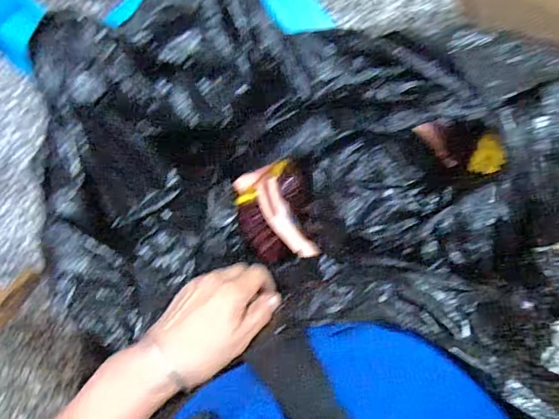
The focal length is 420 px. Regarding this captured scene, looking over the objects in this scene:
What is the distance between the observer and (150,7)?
13.95 inches

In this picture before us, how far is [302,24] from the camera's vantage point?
0.578m

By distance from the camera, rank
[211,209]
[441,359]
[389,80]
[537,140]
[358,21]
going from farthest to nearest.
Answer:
[358,21], [211,209], [389,80], [537,140], [441,359]

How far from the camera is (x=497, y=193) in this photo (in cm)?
34.6

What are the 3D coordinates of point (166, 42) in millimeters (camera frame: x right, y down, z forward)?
(-98, -145, 367)

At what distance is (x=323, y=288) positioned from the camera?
0.349 m

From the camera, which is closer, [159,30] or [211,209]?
[159,30]

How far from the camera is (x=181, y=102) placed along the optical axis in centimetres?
36.8

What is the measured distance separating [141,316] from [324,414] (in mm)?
187

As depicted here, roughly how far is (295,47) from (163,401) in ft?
1.075

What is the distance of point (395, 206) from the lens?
1.298 ft

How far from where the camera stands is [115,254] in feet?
1.165

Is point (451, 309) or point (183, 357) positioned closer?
point (183, 357)

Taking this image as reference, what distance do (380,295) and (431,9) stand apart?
77.3cm

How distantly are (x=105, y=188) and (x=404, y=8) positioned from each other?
0.777 m

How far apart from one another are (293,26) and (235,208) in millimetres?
268

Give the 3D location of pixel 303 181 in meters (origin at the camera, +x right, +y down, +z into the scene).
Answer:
(0.027, -0.031, 0.472)

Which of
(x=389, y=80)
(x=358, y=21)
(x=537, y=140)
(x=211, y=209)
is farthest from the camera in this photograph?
(x=358, y=21)

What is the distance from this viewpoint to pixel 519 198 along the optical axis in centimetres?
34.2

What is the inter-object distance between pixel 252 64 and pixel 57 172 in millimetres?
208

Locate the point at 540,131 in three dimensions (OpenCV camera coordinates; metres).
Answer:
(0.209, -0.063, 0.338)

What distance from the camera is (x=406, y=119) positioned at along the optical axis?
383 mm

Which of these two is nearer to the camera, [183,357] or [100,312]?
[183,357]
